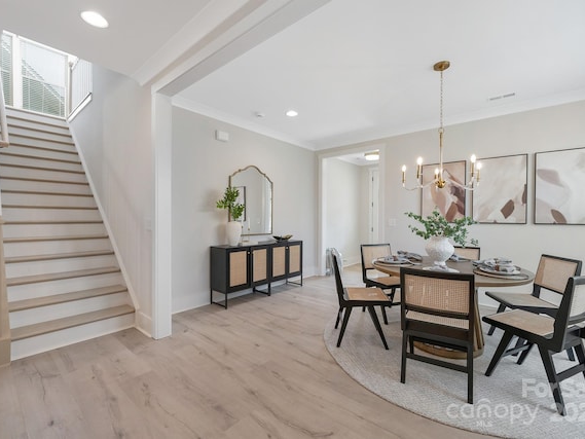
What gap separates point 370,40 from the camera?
2.34 meters

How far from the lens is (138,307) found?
3.10 meters

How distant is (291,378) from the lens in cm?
212

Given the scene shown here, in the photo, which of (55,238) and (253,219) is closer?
(55,238)

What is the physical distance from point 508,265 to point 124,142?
4.16m

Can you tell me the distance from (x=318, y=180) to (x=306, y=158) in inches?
19.3

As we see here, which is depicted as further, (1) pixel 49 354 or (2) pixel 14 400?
(1) pixel 49 354

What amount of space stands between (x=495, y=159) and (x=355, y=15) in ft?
9.45

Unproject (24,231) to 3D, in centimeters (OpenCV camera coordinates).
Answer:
(-318, 15, 344)

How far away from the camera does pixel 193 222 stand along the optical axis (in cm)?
382

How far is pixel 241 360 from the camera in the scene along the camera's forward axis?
239cm

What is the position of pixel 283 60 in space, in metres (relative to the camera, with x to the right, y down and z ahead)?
(-0.08, -1.49, 2.67)

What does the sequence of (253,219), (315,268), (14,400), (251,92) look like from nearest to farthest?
(14,400), (251,92), (253,219), (315,268)

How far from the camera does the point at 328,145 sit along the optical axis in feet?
18.2

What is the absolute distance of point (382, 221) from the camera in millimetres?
4718

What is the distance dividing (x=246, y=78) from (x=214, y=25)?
1.03 metres

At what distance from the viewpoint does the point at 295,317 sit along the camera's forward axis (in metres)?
3.40

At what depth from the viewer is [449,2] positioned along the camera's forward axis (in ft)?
6.23

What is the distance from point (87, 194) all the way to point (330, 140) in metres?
4.07

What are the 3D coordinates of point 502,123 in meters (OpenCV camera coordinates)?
(2.78, -1.26, 3.68)

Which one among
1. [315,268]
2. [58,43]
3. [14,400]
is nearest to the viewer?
[14,400]

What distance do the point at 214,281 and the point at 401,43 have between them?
11.2 feet

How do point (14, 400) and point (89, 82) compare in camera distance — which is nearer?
point (14, 400)
